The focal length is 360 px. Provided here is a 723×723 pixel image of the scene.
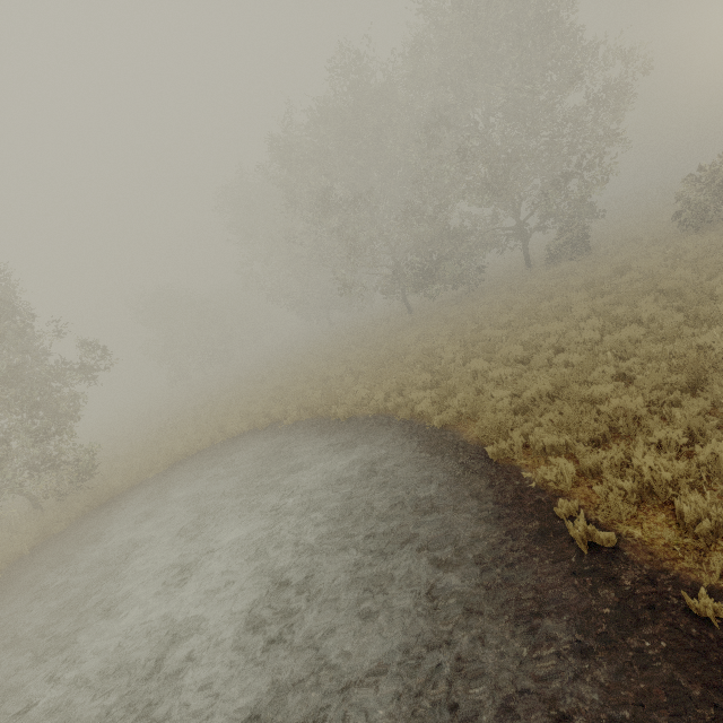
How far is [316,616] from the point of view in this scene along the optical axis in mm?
5477

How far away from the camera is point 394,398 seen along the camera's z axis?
1200 centimetres

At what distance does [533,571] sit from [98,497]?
16.7 m

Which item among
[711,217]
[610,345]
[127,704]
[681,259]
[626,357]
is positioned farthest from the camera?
[711,217]

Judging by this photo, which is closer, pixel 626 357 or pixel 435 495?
pixel 435 495

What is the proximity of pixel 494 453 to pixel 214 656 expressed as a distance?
583 centimetres

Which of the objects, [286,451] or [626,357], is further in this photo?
[286,451]

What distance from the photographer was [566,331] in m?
11.2

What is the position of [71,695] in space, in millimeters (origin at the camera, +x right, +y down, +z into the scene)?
(-4791, 5519, 5977)

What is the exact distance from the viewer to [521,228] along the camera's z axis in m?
24.1

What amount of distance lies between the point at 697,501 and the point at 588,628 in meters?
1.95

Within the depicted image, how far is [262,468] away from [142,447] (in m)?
11.6

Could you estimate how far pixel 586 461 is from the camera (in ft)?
19.1

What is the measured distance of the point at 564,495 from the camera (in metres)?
5.65

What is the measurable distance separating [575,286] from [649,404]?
1146 cm

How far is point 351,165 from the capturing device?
25.0 metres

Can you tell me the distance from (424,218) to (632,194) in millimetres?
30230

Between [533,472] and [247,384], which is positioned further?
[247,384]

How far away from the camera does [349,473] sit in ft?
30.0

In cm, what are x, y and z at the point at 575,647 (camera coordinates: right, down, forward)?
(221, 296, 374)

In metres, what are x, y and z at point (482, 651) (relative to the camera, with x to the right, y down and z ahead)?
(1.37, 3.27, 4.08)

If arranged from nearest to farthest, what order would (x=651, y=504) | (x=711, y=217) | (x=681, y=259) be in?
(x=651, y=504) < (x=681, y=259) < (x=711, y=217)
